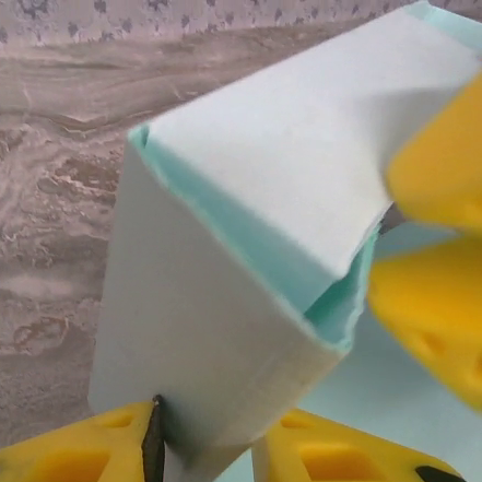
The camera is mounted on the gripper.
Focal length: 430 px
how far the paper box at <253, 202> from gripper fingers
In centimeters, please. About 5 cm from the paper box at <253, 202>.
